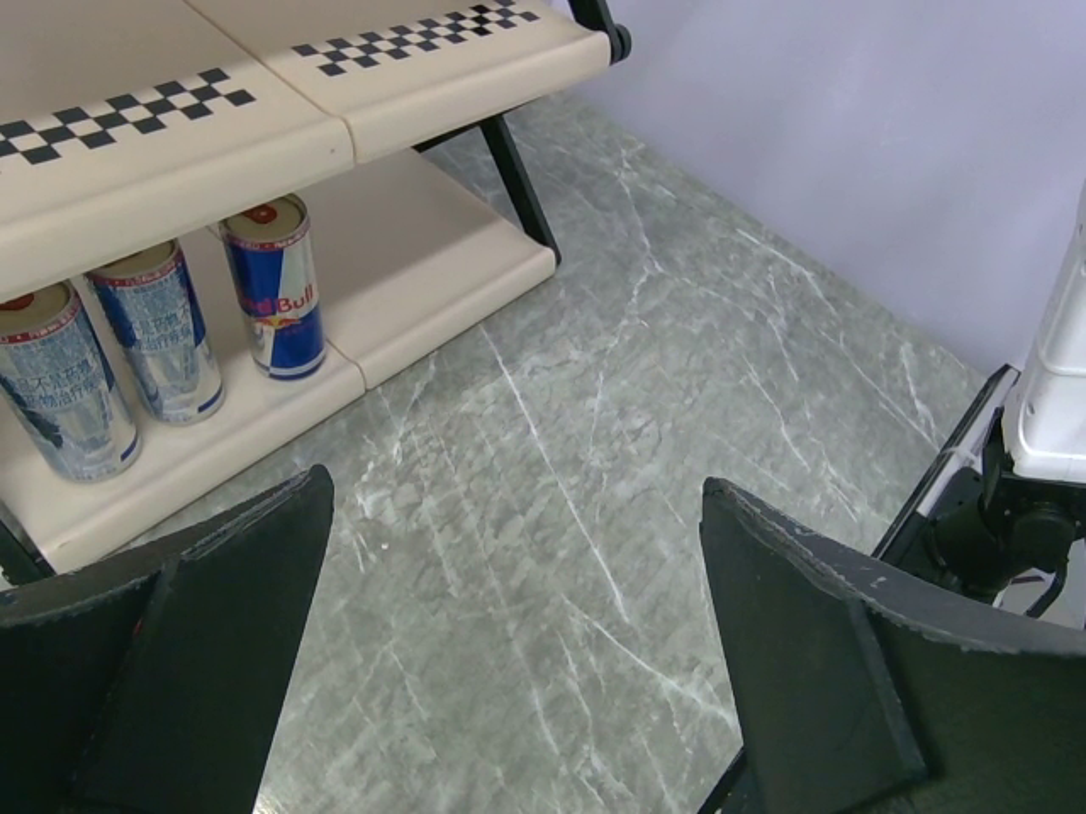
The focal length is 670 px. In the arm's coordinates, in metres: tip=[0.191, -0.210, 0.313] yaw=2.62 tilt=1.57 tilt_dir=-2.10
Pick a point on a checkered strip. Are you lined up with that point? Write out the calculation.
Checkered strip: at (370, 50)
Where the gripper would land if lowered straight down: (423, 768)
Offset right in the picture ≈ -0.091 m
Offset up in the picture ≈ 0.345 m
Picture right, in the arm's axes = (cos(yaw), sin(yaw)) = (cos(2.62), sin(2.62)) = (-0.867, 0.498)
Picture up, in the arm's axes = (-sin(yaw), cos(yaw)) = (-0.498, -0.867)
Move = offset right · picture right + offset up · picture up = -0.091 · (-0.867, 0.498) + 0.345 · (-0.498, -0.867) = (-0.093, -0.344) m
Target = tip + move = (0.191, -0.210) + (-0.093, -0.344) = (0.098, -0.554) m
Length of the move = √((-0.093)² + (-0.344)²) = 0.356 m
Lined up (within 0.02 m)? 0.356 ≥ 0.02, so no
